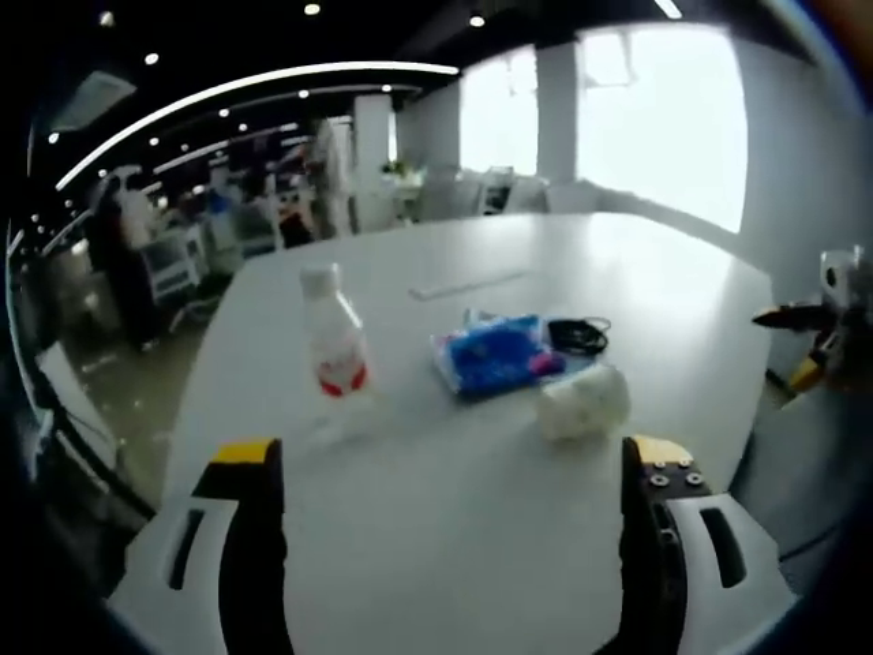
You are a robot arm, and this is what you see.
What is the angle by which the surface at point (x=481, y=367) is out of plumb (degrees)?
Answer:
70 deg
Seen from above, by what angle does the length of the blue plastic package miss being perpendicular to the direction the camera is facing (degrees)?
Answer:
13 deg
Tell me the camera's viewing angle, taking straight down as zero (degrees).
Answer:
57 deg
